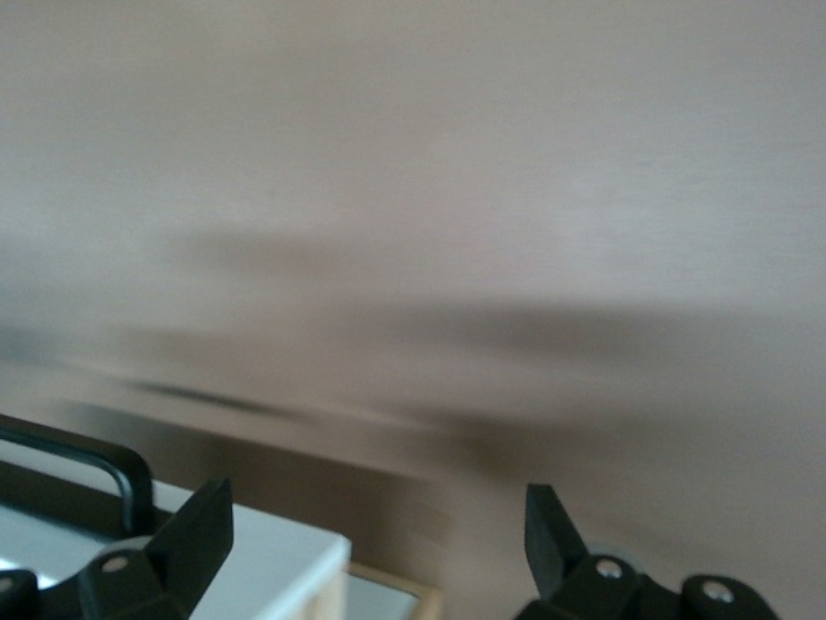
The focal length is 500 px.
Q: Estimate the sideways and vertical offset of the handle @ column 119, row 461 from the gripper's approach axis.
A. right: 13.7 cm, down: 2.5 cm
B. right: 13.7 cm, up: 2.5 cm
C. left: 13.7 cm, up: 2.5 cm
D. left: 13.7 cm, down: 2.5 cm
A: D
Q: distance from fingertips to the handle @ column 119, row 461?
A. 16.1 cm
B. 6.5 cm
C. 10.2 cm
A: A
